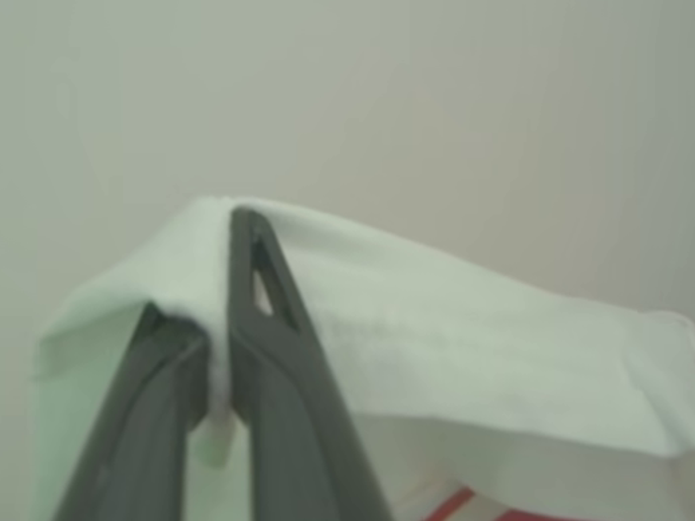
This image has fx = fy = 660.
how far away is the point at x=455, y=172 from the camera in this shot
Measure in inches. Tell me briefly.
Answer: Maybe 16.4 inches.
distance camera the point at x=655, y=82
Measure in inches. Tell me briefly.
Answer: Around 18.4 inches.
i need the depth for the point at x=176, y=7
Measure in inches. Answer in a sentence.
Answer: The depth is 12.5 inches.
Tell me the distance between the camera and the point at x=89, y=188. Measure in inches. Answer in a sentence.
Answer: Its depth is about 12.6 inches.
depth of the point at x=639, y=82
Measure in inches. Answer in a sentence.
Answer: The depth is 18.2 inches.
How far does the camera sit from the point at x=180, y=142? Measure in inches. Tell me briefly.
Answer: Close to 13.1 inches.
